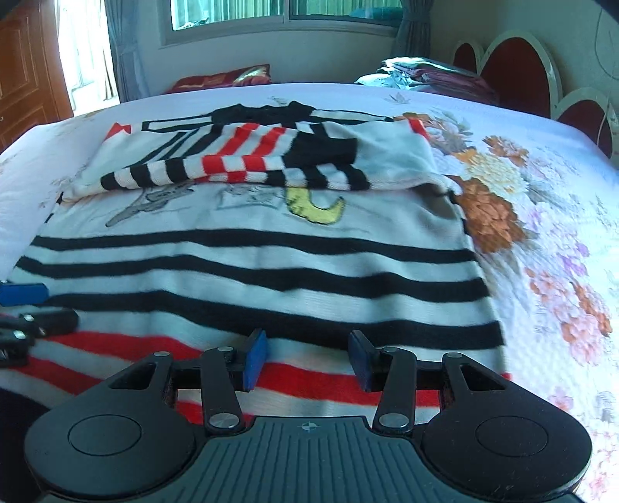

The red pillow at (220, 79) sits 1402 mm from the camera.
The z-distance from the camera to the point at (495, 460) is 38 mm.
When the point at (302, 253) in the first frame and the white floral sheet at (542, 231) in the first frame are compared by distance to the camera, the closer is the point at (302, 253) in the first frame.
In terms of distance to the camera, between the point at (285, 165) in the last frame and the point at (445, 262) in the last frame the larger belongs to the point at (285, 165) in the last frame.
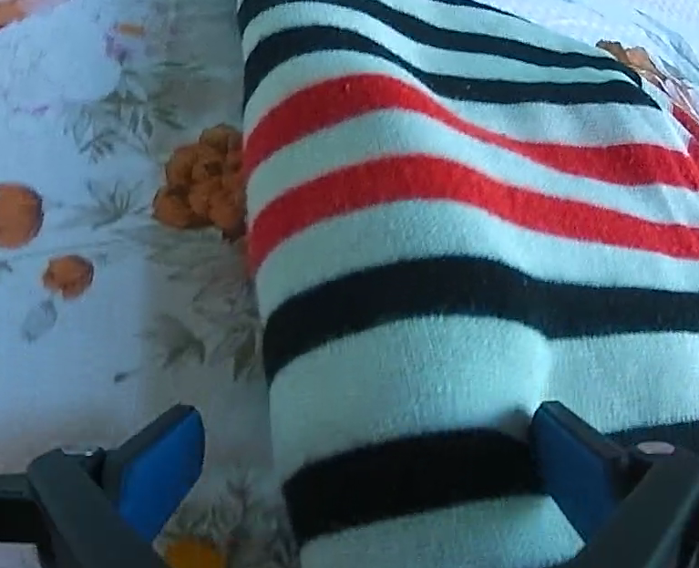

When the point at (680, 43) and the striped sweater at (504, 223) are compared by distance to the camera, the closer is the striped sweater at (504, 223).
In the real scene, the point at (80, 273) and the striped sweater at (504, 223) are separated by 123 mm, point to point.
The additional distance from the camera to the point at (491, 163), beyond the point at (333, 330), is 50 mm.
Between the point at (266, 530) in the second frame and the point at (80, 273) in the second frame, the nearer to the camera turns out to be the point at (266, 530) in the second frame.
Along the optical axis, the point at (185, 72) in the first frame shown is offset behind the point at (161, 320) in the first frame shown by 1330 mm.
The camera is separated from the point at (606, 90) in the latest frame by 262 mm.
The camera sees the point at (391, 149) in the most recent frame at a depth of 183 mm.
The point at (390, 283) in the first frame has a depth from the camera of 183 mm.
